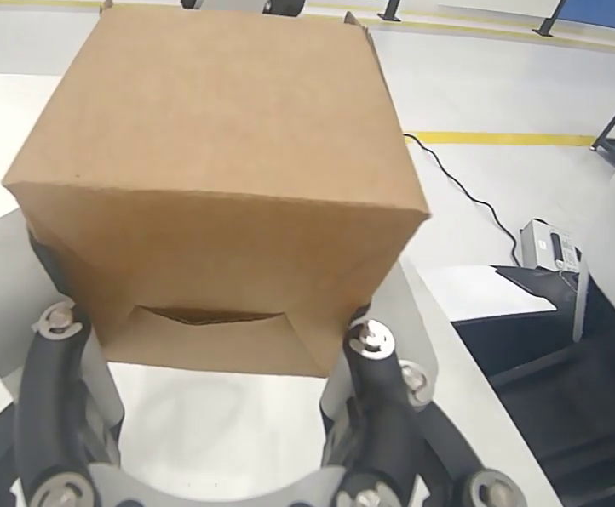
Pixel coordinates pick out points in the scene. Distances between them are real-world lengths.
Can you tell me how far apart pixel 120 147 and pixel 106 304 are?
0.041m

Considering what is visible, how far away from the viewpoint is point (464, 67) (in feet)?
8.790

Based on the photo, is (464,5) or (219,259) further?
(464,5)

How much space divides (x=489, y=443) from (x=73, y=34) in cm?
258.2

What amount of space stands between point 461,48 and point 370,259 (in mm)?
3300

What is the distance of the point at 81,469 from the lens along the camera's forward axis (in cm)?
6.0

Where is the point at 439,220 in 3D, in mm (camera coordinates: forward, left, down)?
(1564, -462, -118)

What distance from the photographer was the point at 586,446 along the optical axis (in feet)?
2.147

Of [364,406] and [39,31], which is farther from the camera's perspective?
[39,31]

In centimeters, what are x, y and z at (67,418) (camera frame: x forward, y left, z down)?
(6.6, 4.2, 3.0)

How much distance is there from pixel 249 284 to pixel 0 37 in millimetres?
2631

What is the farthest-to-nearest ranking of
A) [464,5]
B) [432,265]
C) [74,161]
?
1. [464,5]
2. [432,265]
3. [74,161]

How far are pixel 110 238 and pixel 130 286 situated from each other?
1.6 centimetres

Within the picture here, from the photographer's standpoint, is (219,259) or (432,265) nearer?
(219,259)

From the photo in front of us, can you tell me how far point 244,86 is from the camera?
94 mm

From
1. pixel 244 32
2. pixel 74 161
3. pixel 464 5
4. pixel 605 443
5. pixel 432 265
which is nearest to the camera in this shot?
pixel 74 161

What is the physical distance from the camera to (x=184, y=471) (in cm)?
23.7

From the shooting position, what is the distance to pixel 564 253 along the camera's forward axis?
4.856 feet

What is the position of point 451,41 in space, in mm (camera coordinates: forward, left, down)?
(3000, -1006, -1486)

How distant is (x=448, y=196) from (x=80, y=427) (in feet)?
5.662

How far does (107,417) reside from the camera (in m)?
0.087

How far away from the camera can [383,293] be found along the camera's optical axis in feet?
0.361

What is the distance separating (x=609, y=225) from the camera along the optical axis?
0.448 metres
